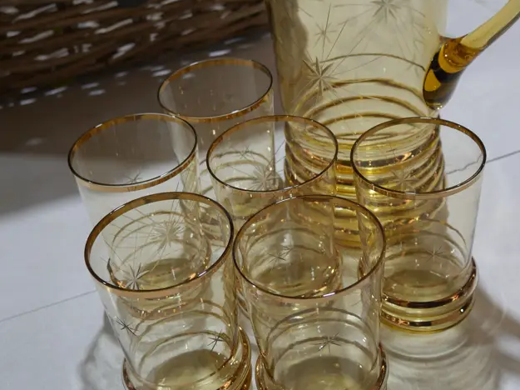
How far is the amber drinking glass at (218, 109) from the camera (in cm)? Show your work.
Endpoints: (212, 58), (213, 197)
True span ≈ 8.9 cm
Span in the image = sqrt((213 - 212)^2 + (197 - 58)^2) = 139 px
Focal length ≈ 790 px
Distance = focal length * true span / span in the image = 790 * 8.9 / 139 = 50.6 cm
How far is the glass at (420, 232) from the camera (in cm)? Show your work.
Endpoints: (420, 118), (420, 332)
True span ≈ 11.8 cm
Span in the image = 332 - 118 = 214 px
Distance = focal length * true span / span in the image = 790 * 11.8 / 214 = 43.6 cm
